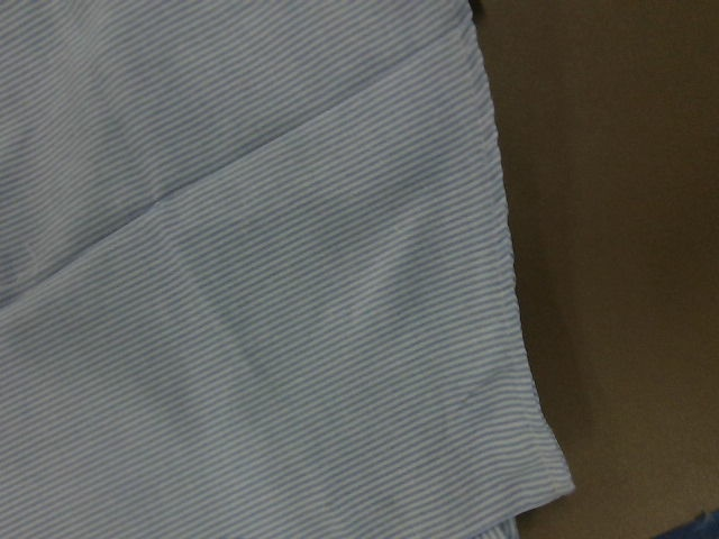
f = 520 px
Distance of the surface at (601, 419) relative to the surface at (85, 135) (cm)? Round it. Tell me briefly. About 22 cm apart.
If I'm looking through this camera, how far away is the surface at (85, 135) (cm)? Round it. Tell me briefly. Around 19 cm.
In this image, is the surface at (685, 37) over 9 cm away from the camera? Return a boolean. True
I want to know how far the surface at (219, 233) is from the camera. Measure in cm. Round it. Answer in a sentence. Its depth is about 19 cm.
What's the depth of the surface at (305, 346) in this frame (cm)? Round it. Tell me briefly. Around 19 cm.
